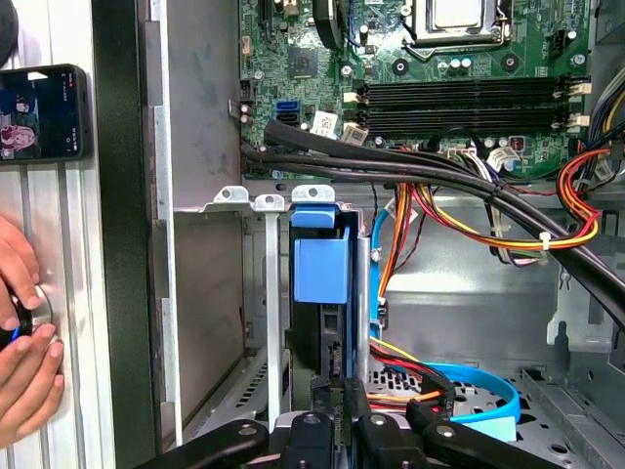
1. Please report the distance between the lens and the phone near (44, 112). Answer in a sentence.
The distance from the camera to the phone near (44, 112) is 13 inches.
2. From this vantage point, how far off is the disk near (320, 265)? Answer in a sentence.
The camera sees the disk near (320, 265) at a depth of 6 inches.
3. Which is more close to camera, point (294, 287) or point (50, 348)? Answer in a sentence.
Comparing point (294, 287) and point (50, 348), the smaller distance from the camera belongs to point (294, 287).
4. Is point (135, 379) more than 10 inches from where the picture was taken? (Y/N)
N
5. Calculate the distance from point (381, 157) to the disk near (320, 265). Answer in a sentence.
Measured point to point, point (381, 157) and the disk near (320, 265) are 4 inches apart.
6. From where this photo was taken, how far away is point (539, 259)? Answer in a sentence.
The camera sees point (539, 259) at a depth of 10 inches.
